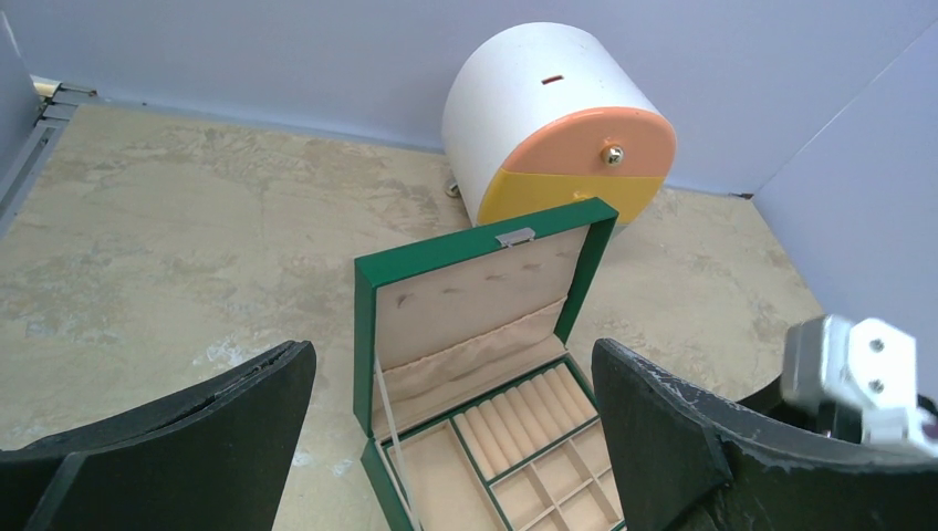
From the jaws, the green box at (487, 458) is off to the right as seen in the photo.
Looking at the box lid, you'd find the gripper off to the right in this shot.
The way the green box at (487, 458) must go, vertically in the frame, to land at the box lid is up.
